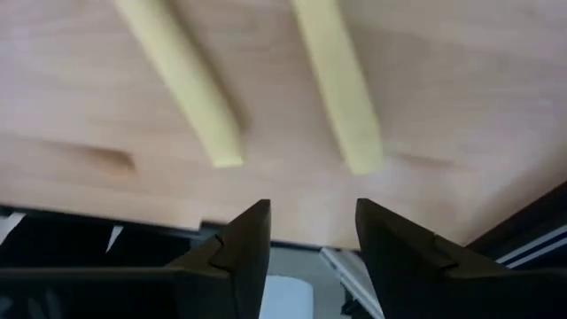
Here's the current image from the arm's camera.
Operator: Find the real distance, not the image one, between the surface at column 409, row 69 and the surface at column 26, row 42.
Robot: I get 16.3 cm.
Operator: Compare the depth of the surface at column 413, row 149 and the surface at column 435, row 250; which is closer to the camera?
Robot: The surface at column 435, row 250 is in front.
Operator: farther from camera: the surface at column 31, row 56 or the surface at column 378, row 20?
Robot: the surface at column 31, row 56
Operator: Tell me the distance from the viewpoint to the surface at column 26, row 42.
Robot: Maybe 12.1 cm.
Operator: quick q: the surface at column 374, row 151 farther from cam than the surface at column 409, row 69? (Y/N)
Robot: Y
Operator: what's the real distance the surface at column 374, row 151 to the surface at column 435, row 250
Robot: My estimate is 9.8 cm.
